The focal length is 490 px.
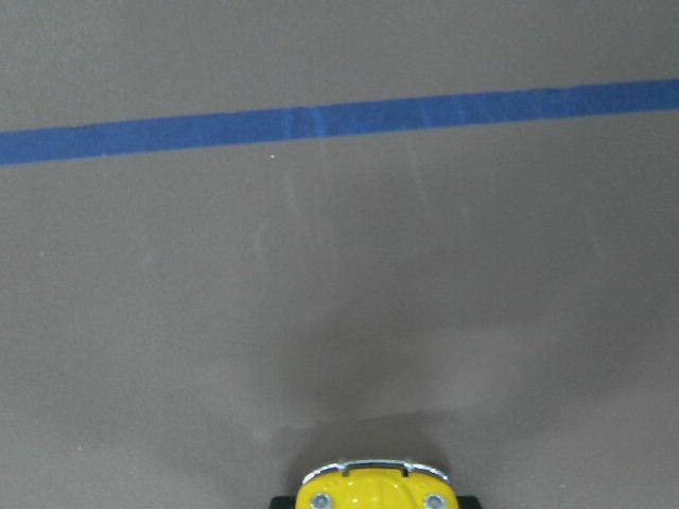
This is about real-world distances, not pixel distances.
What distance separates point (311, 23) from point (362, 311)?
94 mm

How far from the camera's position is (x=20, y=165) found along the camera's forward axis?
0.151 metres

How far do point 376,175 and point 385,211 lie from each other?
0.012m

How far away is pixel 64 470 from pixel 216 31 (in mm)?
145

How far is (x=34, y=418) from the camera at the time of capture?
0.151 m

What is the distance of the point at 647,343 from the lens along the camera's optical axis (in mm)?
166

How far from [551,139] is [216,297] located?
12.1 centimetres

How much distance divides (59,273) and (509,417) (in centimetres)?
15.1

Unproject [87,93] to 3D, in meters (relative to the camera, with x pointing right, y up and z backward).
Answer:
(-0.078, 0.051, -0.152)

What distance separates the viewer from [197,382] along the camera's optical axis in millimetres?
155

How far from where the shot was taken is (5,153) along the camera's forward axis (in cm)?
15.0

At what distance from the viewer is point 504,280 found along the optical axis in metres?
0.162

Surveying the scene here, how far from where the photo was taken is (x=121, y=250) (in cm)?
15.3

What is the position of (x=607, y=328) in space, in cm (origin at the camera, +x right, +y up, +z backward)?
(9.0, -2.4, -16.5)

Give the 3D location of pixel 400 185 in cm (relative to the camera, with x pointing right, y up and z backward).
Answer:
(2.0, 2.3, -16.0)

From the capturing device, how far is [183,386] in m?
0.155

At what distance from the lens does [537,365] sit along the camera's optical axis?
0.163 metres

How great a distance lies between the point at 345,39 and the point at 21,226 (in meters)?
0.117
